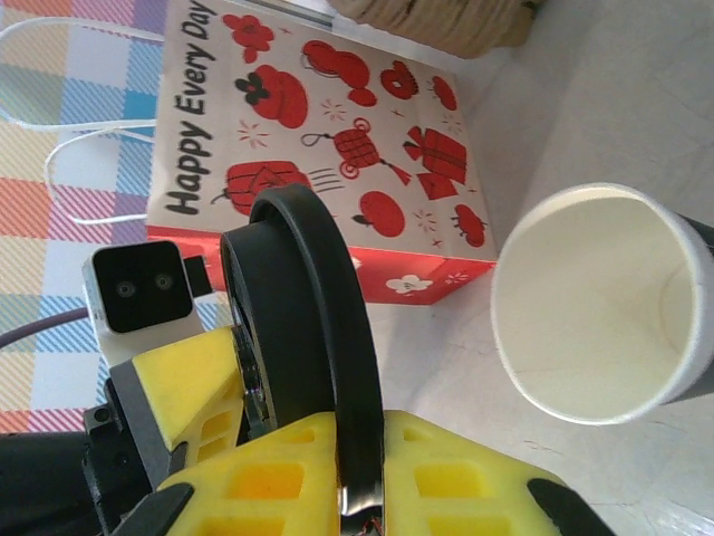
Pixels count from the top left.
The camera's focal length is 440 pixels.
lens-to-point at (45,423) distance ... 663 millimetres
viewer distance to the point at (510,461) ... 68 millimetres
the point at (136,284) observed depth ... 211 millimetres
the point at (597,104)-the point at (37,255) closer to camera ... the point at (597,104)
